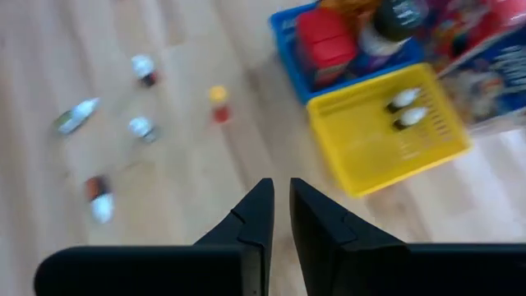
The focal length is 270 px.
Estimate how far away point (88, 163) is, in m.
0.31
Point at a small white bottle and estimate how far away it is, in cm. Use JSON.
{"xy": [413, 115], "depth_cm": 31.0}
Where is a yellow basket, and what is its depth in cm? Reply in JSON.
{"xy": [376, 154], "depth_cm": 33.4}
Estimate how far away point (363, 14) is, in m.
0.30
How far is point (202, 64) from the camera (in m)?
0.35
